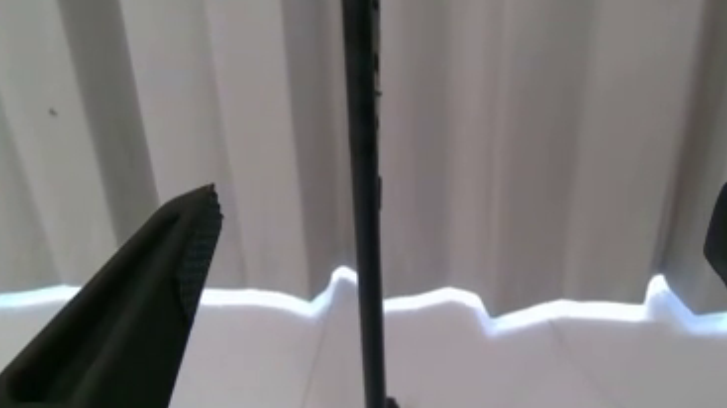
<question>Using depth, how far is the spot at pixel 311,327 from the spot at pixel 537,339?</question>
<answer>My estimate is 40.7cm.</answer>
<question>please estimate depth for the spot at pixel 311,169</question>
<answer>The camera is 113.0cm from the spot at pixel 311,169.</answer>
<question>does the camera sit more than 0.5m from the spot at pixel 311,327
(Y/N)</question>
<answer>Y</answer>
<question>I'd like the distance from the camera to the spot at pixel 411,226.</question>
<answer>Depth: 118.2cm.</answer>
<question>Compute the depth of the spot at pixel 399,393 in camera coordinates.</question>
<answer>About 104.1cm.</answer>
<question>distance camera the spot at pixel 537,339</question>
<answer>Close to 113.4cm.</answer>
